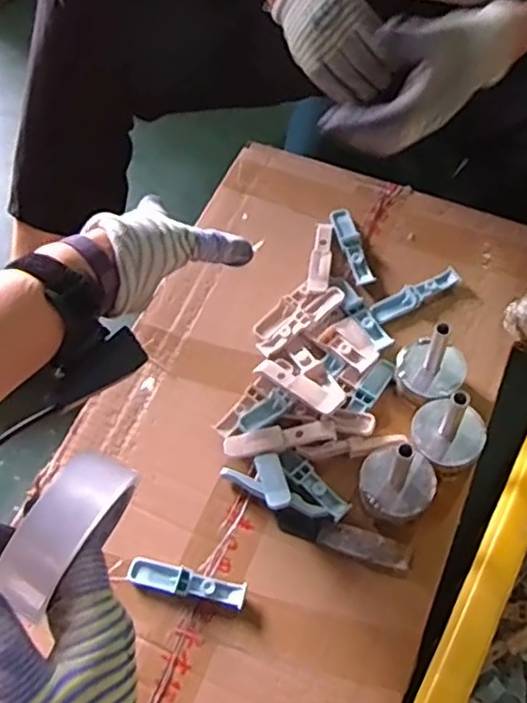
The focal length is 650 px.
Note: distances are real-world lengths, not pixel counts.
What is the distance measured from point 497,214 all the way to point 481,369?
0.188 m

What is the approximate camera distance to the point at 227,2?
33.07 inches

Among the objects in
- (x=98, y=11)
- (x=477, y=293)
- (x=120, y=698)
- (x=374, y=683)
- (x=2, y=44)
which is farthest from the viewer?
(x=2, y=44)

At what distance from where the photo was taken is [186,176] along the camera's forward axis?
3.693 ft

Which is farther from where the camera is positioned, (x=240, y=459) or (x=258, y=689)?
(x=240, y=459)

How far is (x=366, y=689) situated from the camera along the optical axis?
491 millimetres

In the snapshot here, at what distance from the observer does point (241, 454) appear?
0.564m

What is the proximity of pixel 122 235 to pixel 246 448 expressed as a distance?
21.8 cm

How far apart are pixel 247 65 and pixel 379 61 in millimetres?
276

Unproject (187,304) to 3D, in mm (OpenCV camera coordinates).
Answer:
(-76, -46, 655)

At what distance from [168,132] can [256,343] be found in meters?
0.596

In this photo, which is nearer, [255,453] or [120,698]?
[120,698]

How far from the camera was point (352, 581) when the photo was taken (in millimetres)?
532

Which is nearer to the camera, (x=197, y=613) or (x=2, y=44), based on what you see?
(x=197, y=613)

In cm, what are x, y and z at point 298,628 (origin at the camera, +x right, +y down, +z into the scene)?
(2.8, 22.3, 51.8)

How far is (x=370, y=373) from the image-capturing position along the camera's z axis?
2.007 feet

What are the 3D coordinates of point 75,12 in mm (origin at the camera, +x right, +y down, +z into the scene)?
(-211, -379, 751)

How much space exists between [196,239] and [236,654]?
0.326 m

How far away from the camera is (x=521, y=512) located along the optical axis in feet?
1.606

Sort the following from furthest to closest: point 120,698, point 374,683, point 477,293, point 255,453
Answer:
point 477,293
point 255,453
point 374,683
point 120,698

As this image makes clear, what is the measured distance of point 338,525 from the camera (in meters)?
0.546

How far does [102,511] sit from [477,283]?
0.459 metres

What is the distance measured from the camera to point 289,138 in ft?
3.603
